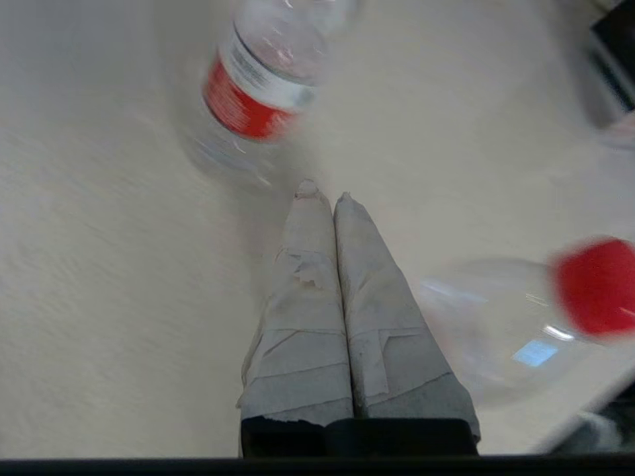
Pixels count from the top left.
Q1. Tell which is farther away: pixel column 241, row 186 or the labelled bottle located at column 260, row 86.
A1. pixel column 241, row 186

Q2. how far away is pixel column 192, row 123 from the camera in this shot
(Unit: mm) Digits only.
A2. 337

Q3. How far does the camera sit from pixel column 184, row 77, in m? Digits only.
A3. 0.350

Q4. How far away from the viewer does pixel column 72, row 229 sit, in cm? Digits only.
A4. 25.9

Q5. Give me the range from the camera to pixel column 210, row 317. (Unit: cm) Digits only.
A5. 28.4

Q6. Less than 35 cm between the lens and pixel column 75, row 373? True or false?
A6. true

